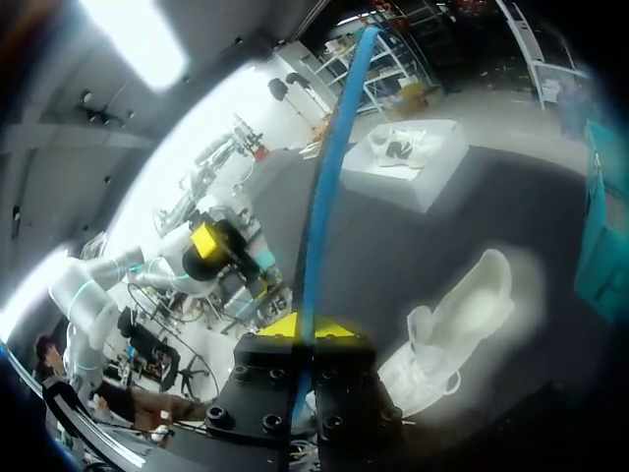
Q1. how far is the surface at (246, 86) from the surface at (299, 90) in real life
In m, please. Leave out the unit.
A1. 1.22

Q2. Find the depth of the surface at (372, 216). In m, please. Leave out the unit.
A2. 0.56

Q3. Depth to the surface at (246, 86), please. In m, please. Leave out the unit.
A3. 3.46

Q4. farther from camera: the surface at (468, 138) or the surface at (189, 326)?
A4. surface at (189, 326)

